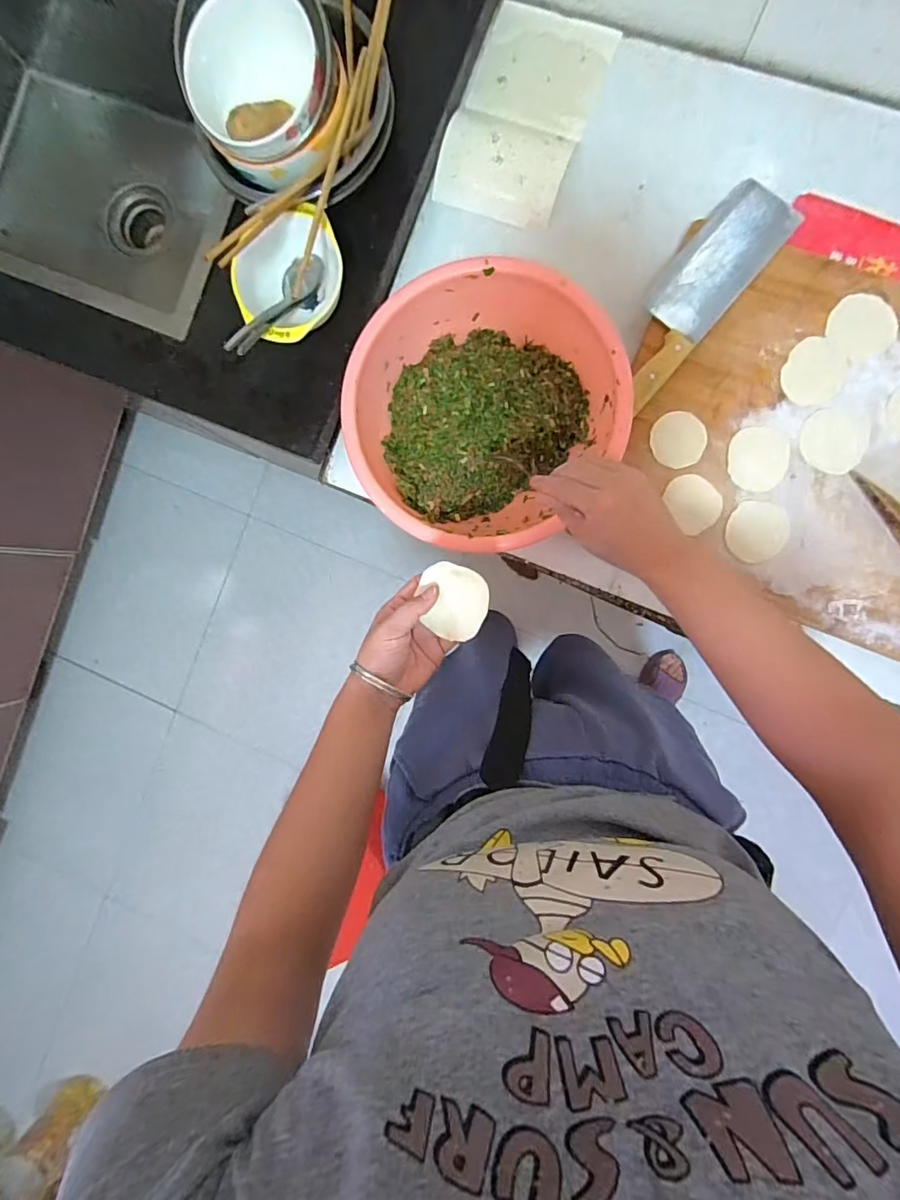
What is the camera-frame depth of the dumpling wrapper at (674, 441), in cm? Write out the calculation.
Opposite edges: (677, 411), (677, 470)
True size parallel to the image plane: about 6.7 cm
Apparent size = 470 - 411 = 59 px
Focal length: about 510 px
Depth = focal length * true size / apparent size = 510 * 6.7 / 59 = 57.9 cm
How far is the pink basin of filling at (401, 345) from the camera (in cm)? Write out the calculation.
Opposite edges: (486, 257), (486, 554)
True size parallel to the image plane: about 32.9 cm
Apparent size = 554 - 257 = 297 px
Depth = focal length * true size / apparent size = 510 * 32.9 / 297 = 56.5 cm
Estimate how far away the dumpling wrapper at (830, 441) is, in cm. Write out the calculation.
Opposite edges: (798, 441), (869, 441)
True size parallel to the image plane: about 7.7 cm
Apparent size = 869 - 798 = 71 px
Depth = focal length * true size / apparent size = 510 * 7.7 / 71 = 55.3 cm
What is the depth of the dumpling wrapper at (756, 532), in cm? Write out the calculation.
Opposite edges: (724, 532), (790, 532)
True size parallel to the image plane: about 7.4 cm
Apparent size = 790 - 724 = 66 px
Depth = focal length * true size / apparent size = 510 * 7.4 / 66 = 57.2 cm
